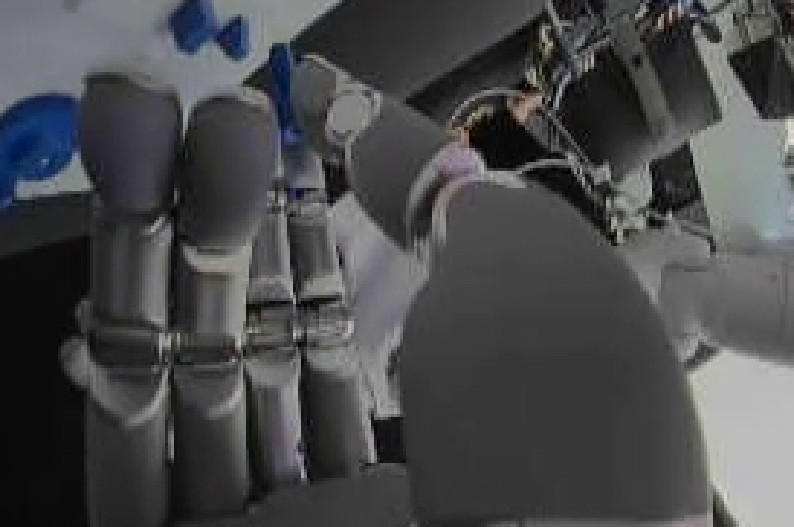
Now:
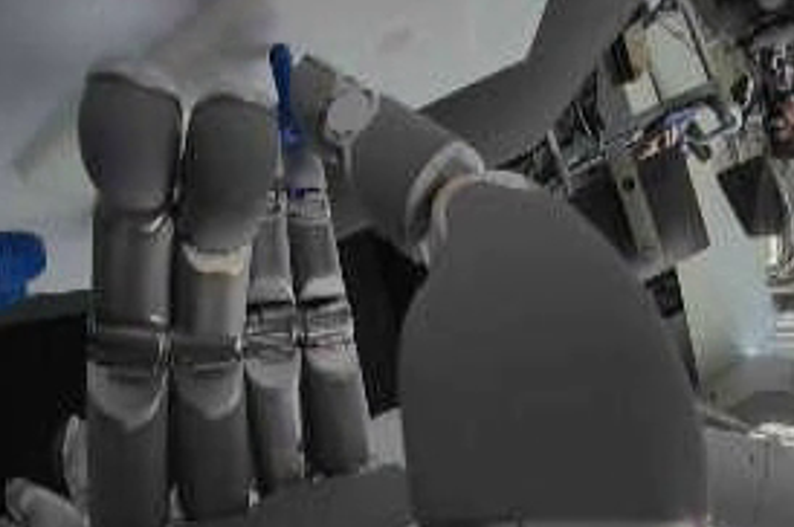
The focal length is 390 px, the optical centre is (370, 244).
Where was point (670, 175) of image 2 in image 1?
[678, 49]
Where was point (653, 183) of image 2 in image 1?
[661, 59]
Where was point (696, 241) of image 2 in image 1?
[709, 116]
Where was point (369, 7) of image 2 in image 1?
out of view
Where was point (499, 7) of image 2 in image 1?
out of view
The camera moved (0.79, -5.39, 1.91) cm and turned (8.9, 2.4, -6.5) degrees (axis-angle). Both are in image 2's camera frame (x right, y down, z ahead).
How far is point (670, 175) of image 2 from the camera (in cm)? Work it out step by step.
Match in image 1: (678, 49)
Lens distortion: too large to triangulate
Depth by eye ≈ 105.9 cm
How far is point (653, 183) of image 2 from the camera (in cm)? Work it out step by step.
Match in image 1: (661, 59)
Lens distortion: too large to triangulate
Depth by eye ≈ 109.4 cm
